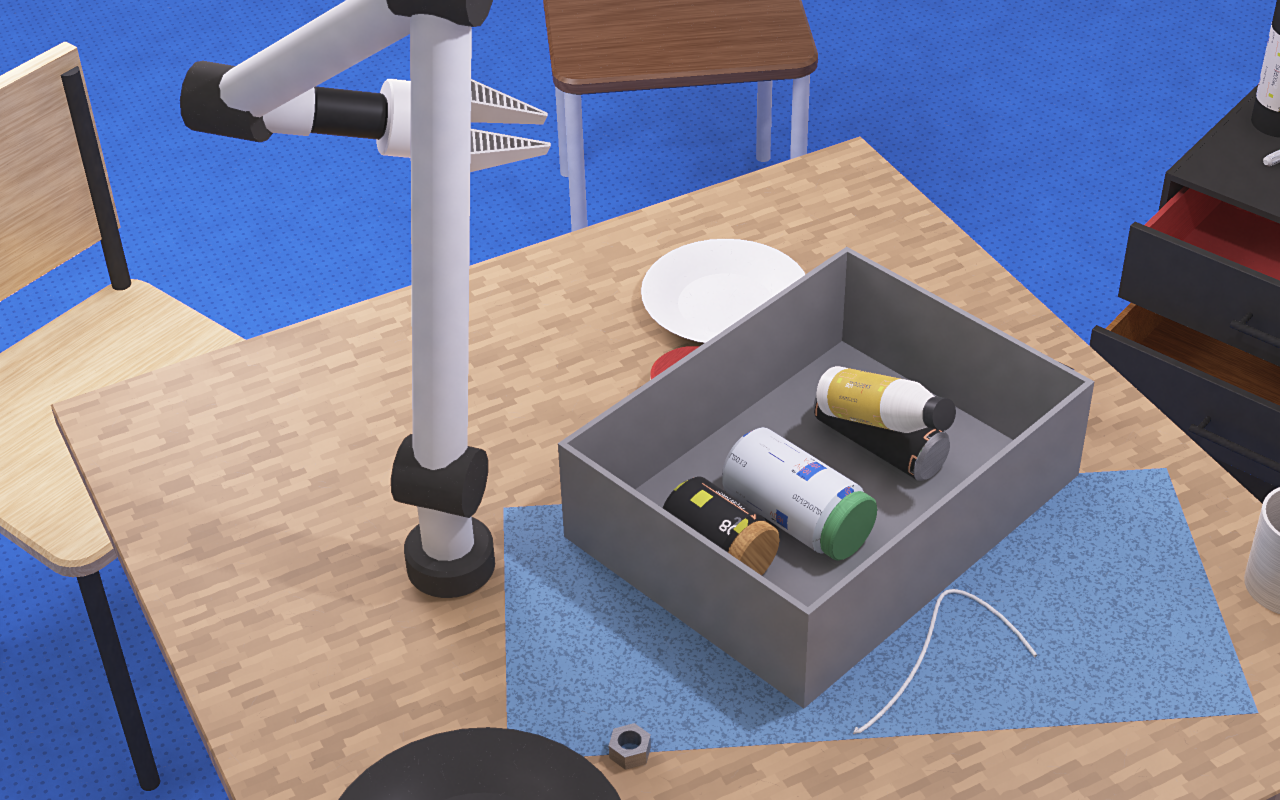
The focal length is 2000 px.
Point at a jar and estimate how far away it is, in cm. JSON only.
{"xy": [725, 522], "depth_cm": 179.7}
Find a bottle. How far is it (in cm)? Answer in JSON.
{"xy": [882, 401], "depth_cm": 183.9}
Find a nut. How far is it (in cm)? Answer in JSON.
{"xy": [627, 737], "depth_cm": 169.3}
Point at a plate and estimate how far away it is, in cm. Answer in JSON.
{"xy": [714, 285], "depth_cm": 215.5}
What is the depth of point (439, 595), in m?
1.82
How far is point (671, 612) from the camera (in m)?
1.81
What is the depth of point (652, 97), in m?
4.04
